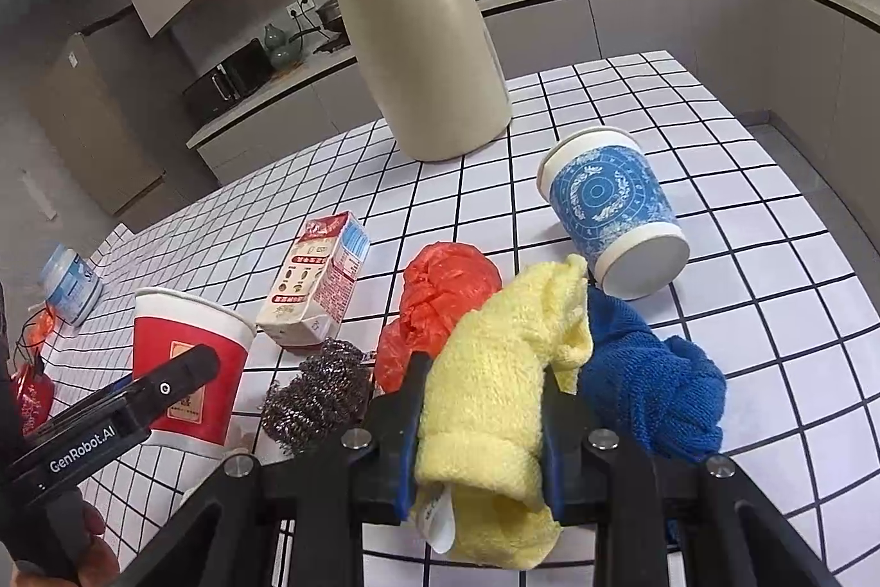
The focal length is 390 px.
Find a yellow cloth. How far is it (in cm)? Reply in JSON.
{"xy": [504, 385], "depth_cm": 9.3}
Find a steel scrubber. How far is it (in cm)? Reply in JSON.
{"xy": [318, 398], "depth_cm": 18.7}
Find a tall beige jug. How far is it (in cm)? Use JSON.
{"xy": [421, 51], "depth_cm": 29.7}
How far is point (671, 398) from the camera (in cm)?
12.9
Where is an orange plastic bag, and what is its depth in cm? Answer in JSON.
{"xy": [440, 295], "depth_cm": 19.3}
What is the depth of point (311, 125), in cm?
166.8
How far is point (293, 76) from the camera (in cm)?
155.2
